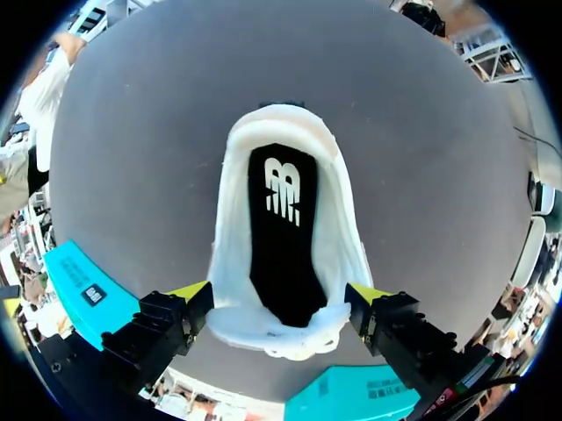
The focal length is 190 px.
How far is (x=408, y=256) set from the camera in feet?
0.664

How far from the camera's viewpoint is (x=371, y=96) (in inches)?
6.25

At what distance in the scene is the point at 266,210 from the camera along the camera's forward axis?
0.528 ft

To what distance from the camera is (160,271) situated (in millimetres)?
245

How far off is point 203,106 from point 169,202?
12.8cm

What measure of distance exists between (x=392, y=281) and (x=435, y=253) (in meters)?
0.080

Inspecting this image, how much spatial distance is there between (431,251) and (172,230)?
1.200ft

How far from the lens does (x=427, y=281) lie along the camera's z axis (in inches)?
8.26

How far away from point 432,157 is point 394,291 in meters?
0.194

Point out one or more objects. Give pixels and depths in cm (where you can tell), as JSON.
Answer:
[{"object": "shoe", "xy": [233, 264]}, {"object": "black insole", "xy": [281, 228], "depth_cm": 16.4}]

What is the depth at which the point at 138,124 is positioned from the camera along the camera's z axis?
187 millimetres

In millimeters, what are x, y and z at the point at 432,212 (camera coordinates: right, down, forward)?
(202, -3, 184)

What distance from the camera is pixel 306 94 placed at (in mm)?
166

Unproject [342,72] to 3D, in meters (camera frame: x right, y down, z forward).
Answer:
(0.070, -0.160, 0.154)

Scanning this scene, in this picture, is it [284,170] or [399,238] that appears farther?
[399,238]

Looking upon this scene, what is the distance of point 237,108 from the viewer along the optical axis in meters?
0.176

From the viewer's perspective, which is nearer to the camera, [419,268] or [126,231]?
[419,268]

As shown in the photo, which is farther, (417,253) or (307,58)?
(417,253)
